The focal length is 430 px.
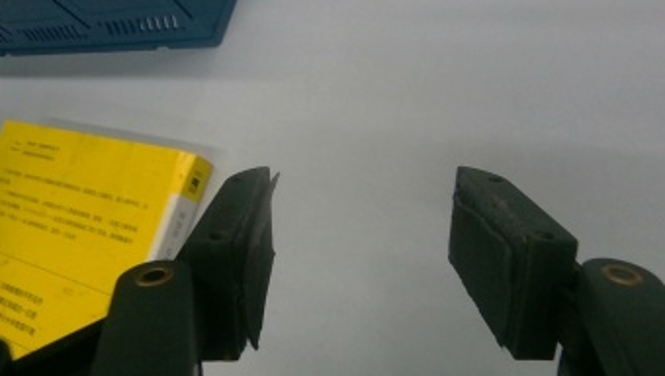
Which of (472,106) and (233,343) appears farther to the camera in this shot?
(472,106)

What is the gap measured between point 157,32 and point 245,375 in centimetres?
18.6

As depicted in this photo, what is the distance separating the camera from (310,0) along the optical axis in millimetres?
220

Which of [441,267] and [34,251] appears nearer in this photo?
[441,267]

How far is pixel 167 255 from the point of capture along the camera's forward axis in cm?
18.9

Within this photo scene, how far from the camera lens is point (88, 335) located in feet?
0.21

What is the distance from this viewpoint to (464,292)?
0.15 meters

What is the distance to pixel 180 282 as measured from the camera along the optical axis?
0.209 feet

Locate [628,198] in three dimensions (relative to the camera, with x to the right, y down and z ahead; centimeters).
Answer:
(9.7, 0.3, 14.1)

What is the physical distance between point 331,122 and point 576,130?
3.78 inches

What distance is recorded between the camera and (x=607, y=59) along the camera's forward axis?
15.7 cm

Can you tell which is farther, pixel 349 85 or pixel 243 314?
pixel 349 85

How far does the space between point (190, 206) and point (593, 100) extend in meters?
0.17

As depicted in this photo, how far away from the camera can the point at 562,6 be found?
16.9 cm

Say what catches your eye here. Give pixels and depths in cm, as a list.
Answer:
- book (57, 220): 20.8 cm

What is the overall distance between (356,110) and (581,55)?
9.0 cm

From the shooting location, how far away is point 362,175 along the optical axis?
0.580ft

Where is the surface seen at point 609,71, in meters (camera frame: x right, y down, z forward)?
(0.101, -0.043, 0.155)
